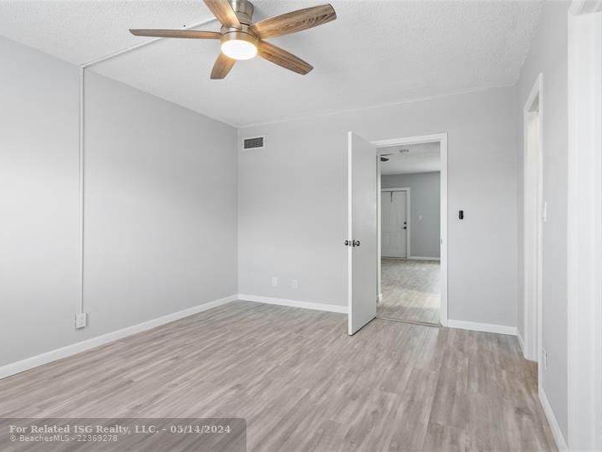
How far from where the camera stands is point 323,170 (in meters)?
4.46

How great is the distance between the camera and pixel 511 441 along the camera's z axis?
1.75 m

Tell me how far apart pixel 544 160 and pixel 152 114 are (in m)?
3.64

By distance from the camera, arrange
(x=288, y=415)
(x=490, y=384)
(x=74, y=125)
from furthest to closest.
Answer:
(x=74, y=125) → (x=490, y=384) → (x=288, y=415)

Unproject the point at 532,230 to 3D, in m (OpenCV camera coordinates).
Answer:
(1.95, 0.04, 2.81)

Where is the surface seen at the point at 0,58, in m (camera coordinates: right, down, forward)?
(-2.24, -1.24, 2.49)

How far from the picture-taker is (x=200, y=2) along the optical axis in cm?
215

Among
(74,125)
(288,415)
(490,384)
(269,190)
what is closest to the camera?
(288,415)

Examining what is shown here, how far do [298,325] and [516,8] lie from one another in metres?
3.35

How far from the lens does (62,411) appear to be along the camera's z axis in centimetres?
205

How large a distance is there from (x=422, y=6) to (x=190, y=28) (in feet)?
5.29

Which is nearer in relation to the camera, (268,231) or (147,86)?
(147,86)

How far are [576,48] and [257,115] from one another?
3.59 m

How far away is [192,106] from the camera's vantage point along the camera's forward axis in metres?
4.10

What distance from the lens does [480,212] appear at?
3574 millimetres

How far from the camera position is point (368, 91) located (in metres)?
3.64

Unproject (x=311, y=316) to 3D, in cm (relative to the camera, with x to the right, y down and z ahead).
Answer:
(13, 113, 415)

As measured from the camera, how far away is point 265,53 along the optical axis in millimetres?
2293

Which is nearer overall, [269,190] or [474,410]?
[474,410]

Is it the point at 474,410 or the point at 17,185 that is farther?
the point at 17,185

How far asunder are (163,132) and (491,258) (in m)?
3.86

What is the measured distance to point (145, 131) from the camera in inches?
142

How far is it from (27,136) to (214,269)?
252 cm
